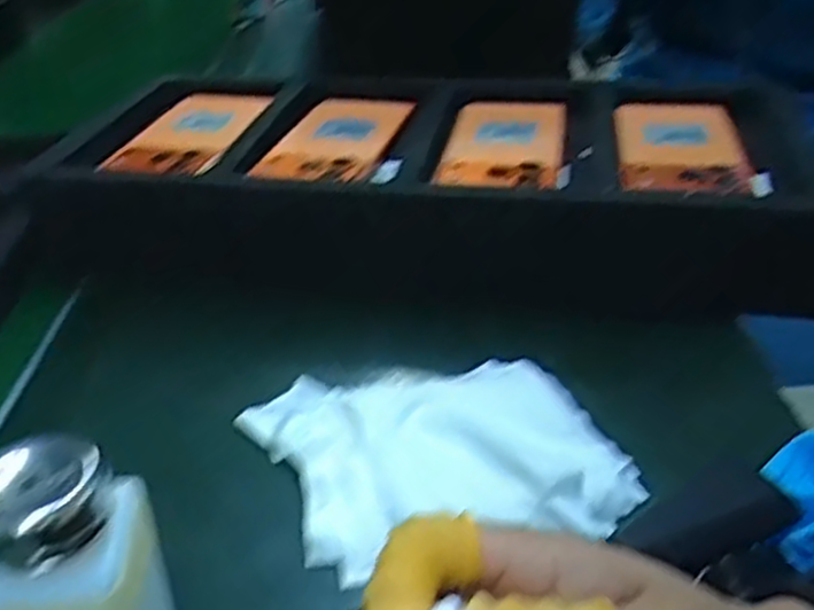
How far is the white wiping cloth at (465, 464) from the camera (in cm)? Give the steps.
Opposite edges: (302, 539), (638, 469)
Real span ~ 15.5 cm
Span in the image = sqrt((638 - 302)**2 + (539 - 469)**2) = 343 px
Focal length ~ 910 px
Distance = focal length * real span / span in the image = 910 * 15.5 / 343 = 41.1 cm
